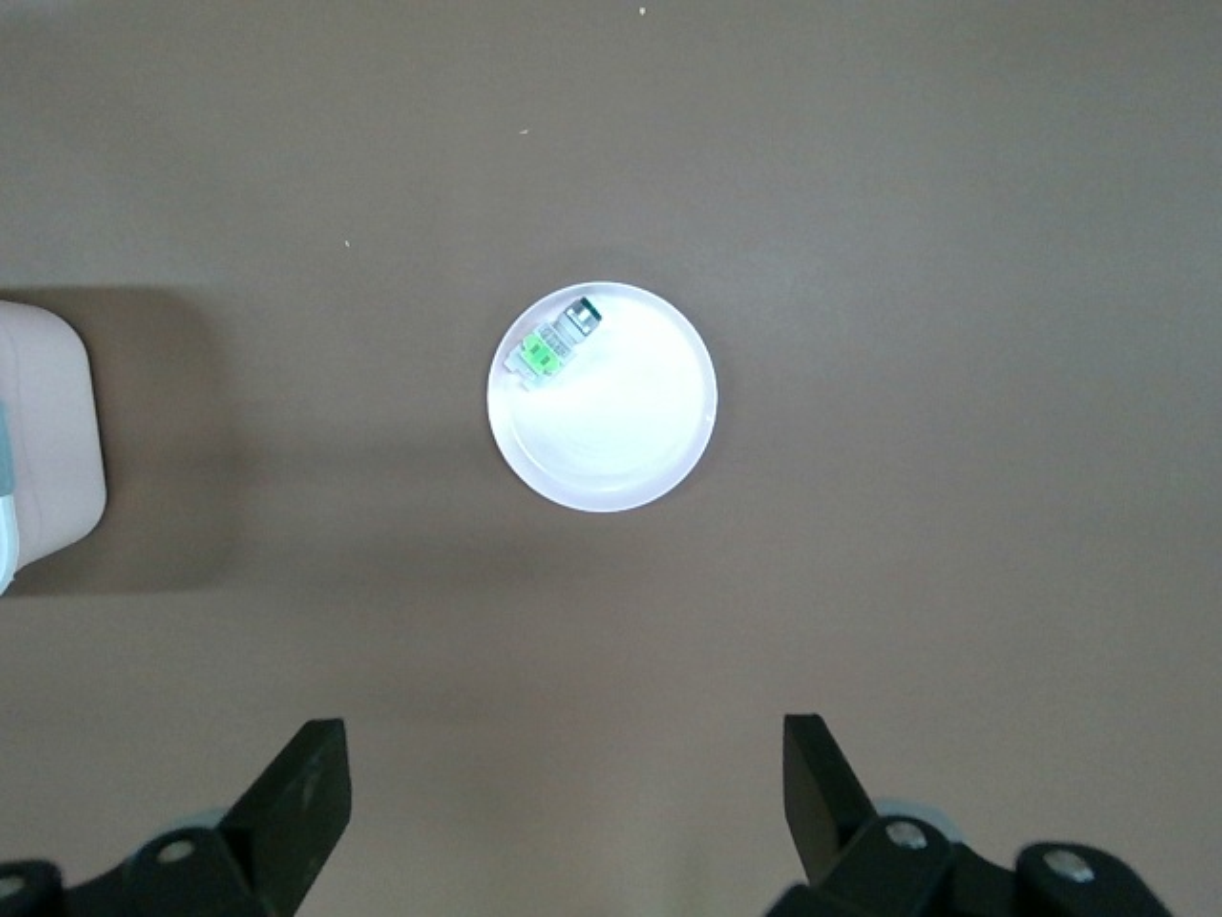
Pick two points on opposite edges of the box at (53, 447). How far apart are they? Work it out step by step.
Actual span ≈ 18.5 cm
Opposite edges: (53, 314), (53, 553)
Apparent span = 553 - 314 = 239 px
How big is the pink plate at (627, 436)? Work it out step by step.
Actual span ≈ 18.6 cm
Opposite edges: (520, 479), (684, 315)
Apparent span = √((684 - 520)² + (479 - 315)²) = 232 px
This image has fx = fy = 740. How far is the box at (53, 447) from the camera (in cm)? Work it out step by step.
Distance = focal length × actual span / apparent span = 740 × 18.5 / 239 = 57.3 cm
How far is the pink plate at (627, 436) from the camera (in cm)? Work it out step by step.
Distance = focal length × actual span / apparent span = 740 × 18.6 / 232 = 59.3 cm
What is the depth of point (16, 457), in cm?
49.6
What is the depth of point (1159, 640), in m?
0.640
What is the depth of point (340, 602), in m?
0.635
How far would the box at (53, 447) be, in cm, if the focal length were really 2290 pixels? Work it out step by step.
Distance = focal length × actual span / apparent span = 2290 × 18.5 / 239 = 177.3 cm
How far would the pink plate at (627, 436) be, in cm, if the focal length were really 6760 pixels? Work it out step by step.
Distance = focal length × actual span / apparent span = 6760 × 18.6 / 232 = 542.0 cm
